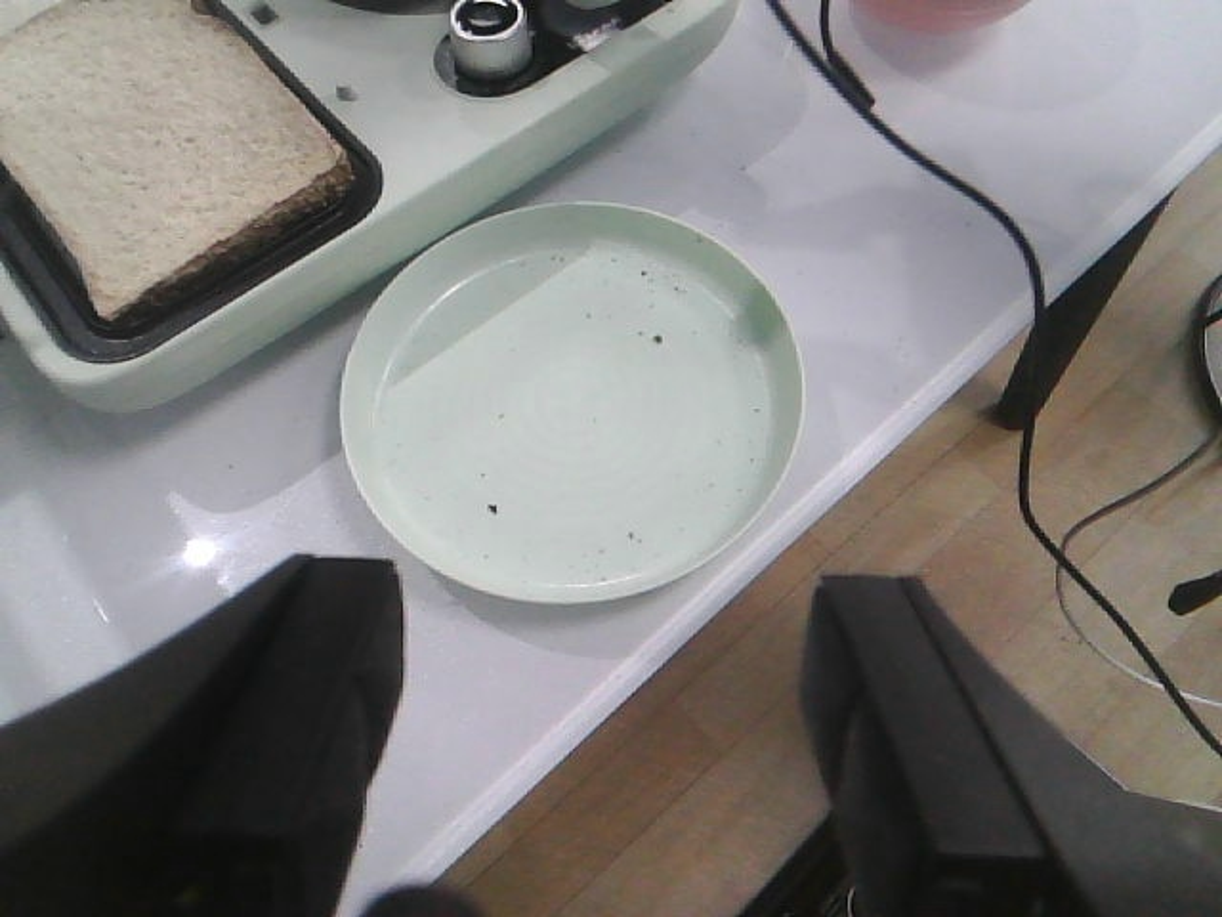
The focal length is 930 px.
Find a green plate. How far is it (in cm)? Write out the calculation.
Location: (569, 402)
Edge pixels: (342, 404), (802, 404)
Size in the image = 802 - 342 = 460 px
Real size ≈ 18.3 cm
Distance from the camera = focal length × real size / size in the image = 930 × 18.3 / 460 = 37.0 cm
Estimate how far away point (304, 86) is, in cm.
40.6
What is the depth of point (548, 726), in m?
0.34
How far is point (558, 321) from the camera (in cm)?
40.8
